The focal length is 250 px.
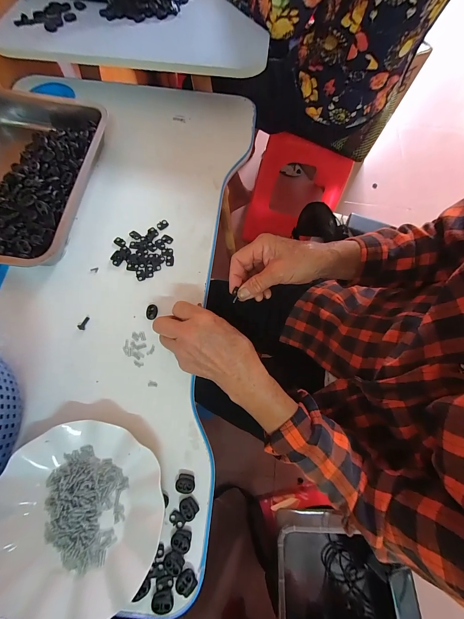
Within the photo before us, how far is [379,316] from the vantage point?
0.375 meters

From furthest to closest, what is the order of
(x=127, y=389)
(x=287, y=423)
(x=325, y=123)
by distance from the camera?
(x=325, y=123)
(x=127, y=389)
(x=287, y=423)

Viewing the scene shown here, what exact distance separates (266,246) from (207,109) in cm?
37.6

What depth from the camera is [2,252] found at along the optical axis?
13.30 inches

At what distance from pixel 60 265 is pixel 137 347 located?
179 millimetres

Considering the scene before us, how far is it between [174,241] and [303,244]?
0.657ft

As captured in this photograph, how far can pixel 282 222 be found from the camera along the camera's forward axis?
1049 mm

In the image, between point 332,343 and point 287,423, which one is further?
point 332,343

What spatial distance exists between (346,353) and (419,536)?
21.1 centimetres

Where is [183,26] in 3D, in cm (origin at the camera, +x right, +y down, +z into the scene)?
(-9.2, -53.5, 47.6)

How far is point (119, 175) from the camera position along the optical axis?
1.445 ft

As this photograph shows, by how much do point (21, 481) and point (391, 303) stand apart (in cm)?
53.0

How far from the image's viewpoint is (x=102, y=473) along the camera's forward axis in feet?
0.939

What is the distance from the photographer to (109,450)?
0.294 m

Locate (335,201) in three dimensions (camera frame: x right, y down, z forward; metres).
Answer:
(0.355, -0.370, 0.861)

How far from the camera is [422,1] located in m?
0.449

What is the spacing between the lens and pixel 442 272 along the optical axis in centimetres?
34.3

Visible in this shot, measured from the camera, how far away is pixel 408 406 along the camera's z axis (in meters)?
0.289

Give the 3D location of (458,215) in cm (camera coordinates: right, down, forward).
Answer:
(28.9, -12.0, 32.2)

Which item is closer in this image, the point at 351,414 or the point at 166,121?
the point at 351,414

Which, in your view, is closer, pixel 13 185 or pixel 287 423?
pixel 287 423

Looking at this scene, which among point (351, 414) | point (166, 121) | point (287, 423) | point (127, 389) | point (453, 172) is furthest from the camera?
point (453, 172)

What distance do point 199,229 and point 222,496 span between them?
2.863 ft
